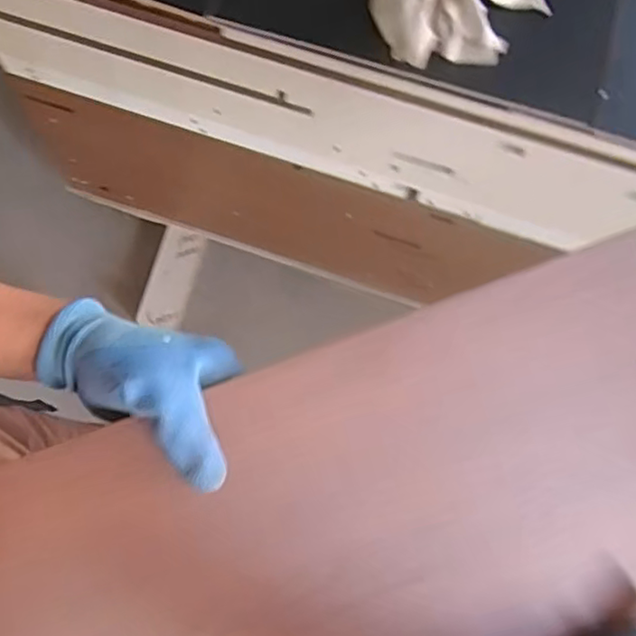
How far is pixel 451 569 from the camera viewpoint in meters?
0.40

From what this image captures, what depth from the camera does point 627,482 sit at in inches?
16.23

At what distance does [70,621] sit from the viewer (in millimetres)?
350

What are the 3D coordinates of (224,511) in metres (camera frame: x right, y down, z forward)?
(-0.055, 0.112, 0.360)

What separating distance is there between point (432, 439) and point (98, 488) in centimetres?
19.4

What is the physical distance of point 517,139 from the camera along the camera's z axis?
0.80 metres

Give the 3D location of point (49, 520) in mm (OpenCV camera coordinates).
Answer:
(-150, 113, 337)

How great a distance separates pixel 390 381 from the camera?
1.180ft

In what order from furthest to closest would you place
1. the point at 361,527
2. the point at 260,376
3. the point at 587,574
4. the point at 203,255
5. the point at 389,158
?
the point at 203,255 > the point at 389,158 > the point at 587,574 > the point at 361,527 > the point at 260,376

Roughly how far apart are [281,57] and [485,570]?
2.051ft

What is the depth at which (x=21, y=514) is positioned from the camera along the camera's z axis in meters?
0.33

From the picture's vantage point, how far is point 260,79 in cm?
82.4

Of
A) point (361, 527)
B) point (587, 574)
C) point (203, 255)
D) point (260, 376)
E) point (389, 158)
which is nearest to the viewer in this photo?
point (260, 376)

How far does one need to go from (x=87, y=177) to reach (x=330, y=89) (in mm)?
747

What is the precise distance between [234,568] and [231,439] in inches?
3.30

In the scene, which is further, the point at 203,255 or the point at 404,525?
the point at 203,255

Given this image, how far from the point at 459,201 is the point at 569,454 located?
650 millimetres

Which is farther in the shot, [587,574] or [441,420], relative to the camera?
[587,574]

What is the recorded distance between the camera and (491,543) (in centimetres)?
40.1

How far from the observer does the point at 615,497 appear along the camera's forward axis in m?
0.41

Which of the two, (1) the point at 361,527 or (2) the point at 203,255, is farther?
(2) the point at 203,255

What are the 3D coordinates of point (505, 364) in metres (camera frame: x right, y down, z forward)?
(0.108, 0.027, 0.376)

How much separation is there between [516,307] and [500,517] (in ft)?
0.44
